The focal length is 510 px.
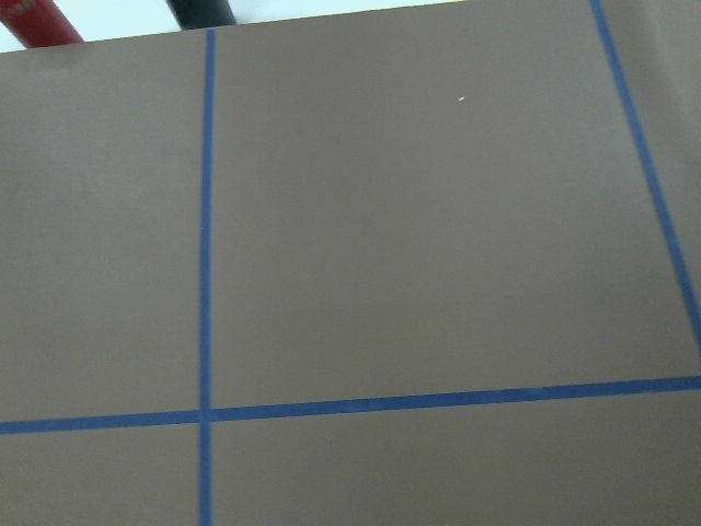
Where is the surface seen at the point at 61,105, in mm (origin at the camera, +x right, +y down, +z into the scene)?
(-304, -169, 535)

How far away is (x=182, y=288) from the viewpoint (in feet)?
1.49

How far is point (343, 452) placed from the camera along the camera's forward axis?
39.8cm

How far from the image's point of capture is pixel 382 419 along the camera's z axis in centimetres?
40.2

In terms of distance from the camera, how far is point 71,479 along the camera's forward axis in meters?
0.42

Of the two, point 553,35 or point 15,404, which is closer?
point 15,404

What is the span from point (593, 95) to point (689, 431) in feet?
0.97

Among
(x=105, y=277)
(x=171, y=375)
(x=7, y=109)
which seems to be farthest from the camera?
(x=7, y=109)

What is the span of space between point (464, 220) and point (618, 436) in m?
0.20

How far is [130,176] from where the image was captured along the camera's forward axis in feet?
1.63

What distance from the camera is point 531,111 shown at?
47.1cm

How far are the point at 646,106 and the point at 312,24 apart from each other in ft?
1.09

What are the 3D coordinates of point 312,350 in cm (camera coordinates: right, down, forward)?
(-3.2, 7.0, 42.5)

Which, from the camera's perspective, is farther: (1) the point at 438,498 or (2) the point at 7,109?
(2) the point at 7,109

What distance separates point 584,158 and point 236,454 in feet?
1.27

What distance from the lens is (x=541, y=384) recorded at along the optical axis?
39.2 cm

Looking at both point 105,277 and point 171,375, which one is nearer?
point 171,375

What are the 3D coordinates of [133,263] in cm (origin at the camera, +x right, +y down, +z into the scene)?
(-20.0, -0.2, 46.9)

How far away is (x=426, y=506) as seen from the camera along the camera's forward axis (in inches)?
14.91

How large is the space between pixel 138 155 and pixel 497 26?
1.240 ft

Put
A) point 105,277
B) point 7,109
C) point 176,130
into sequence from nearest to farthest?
point 105,277 < point 176,130 < point 7,109

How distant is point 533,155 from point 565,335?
16.4cm

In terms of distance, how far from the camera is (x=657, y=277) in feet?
1.34
